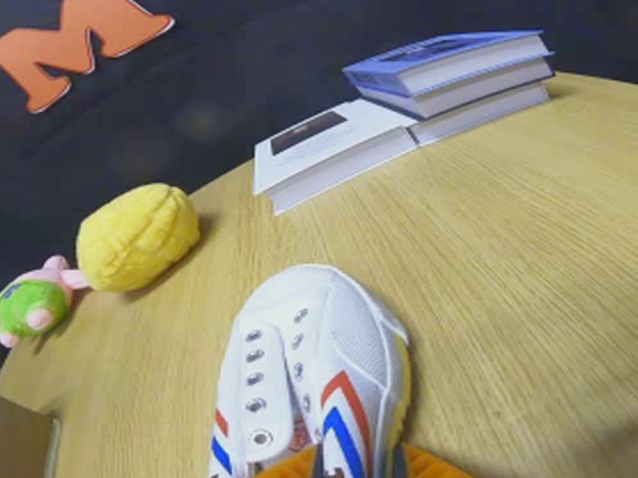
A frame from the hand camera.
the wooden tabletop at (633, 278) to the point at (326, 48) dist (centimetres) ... 63.5
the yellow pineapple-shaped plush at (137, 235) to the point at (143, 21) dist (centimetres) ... 47.3
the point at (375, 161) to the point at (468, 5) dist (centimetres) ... 47.5
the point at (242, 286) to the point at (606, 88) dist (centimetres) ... 39.9
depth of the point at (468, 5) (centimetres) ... 57.6
